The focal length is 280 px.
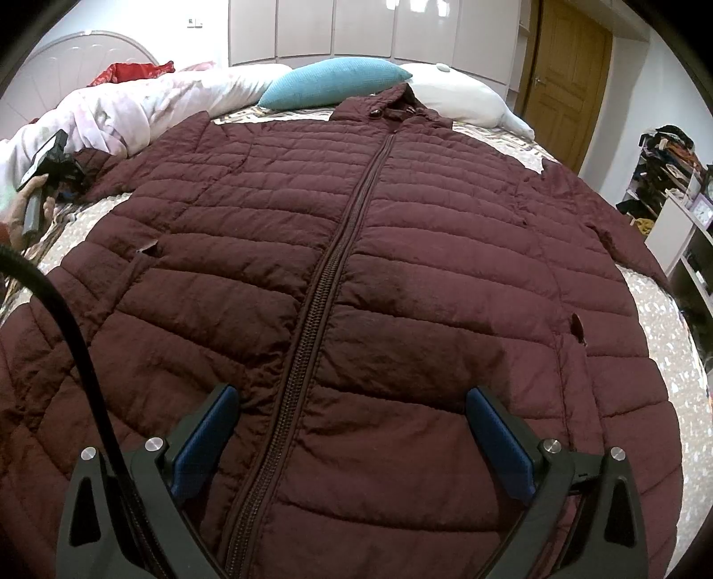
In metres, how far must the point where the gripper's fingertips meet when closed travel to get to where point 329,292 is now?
0.04

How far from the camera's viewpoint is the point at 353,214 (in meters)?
0.18

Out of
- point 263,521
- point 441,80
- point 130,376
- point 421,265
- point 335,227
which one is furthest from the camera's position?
point 441,80

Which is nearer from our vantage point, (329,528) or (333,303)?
(329,528)

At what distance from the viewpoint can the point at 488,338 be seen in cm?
11.6

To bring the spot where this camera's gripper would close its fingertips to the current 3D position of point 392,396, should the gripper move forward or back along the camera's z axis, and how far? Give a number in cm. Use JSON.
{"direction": "back", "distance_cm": 3.0}

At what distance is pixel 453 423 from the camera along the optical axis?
91 millimetres

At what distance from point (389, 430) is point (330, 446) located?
0.071 feet

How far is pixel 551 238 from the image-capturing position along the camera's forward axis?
178mm

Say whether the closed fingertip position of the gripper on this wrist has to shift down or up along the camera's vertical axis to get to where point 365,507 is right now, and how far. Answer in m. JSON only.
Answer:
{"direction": "down", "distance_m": 0.028}

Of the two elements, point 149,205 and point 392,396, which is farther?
point 149,205

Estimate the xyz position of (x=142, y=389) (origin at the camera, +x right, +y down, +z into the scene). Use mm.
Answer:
(-92, 36, 91)

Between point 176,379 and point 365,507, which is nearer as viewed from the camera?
point 365,507

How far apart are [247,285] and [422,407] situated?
0.328ft

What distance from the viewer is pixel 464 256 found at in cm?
15.3

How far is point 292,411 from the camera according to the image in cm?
9.5

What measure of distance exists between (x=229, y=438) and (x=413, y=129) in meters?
0.42

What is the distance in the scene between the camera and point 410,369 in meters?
0.10

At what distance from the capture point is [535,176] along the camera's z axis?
277 mm

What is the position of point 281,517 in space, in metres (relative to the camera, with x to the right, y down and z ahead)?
(-0.023, 0.068, 0.067)

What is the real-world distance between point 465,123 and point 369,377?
0.83 meters

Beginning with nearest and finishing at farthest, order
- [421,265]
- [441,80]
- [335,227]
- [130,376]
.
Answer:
[130,376] → [421,265] → [335,227] → [441,80]

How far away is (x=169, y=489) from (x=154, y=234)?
19.2cm

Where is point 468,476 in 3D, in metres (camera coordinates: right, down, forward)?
(0.041, 0.059, 0.077)

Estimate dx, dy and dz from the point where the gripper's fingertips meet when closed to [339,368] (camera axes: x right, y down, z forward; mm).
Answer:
(-6, -13, -23)

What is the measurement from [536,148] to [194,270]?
92.6 centimetres

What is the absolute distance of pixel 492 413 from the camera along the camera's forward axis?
8.1 centimetres
